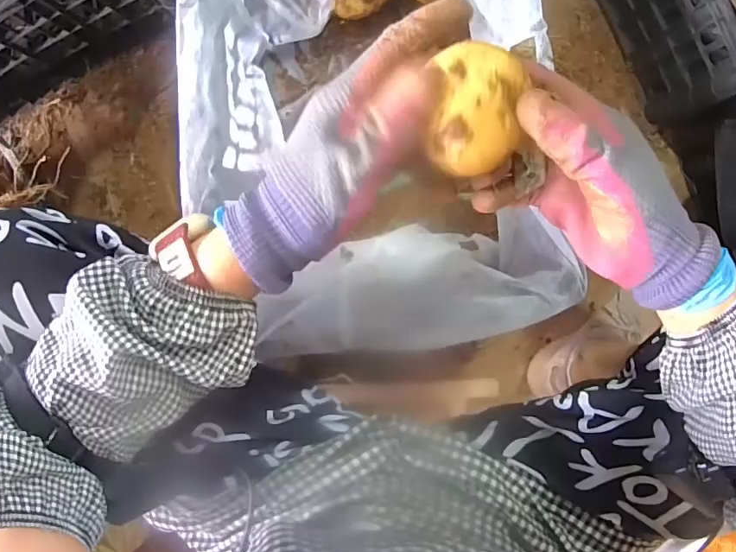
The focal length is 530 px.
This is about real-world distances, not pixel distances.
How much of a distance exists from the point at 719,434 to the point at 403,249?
404 mm

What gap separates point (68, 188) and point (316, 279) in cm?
52.3

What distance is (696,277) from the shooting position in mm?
241

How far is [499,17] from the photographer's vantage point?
47.1 cm

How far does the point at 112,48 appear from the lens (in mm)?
719

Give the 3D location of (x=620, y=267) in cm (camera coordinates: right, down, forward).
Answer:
(13.4, -0.1, 26.4)

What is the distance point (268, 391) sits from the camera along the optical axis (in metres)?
0.463

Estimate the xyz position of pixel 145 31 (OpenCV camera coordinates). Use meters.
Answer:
(-0.359, -0.362, 0.715)

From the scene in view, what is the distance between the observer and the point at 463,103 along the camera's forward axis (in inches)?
8.85

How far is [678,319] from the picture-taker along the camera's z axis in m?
0.259

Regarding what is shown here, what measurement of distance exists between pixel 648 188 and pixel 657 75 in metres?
0.535

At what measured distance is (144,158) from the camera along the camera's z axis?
0.738 m

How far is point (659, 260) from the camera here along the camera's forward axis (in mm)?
241

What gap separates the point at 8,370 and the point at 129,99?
600 mm

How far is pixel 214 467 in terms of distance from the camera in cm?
40.3

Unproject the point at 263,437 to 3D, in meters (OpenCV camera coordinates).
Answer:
(-0.090, 0.139, 0.437)
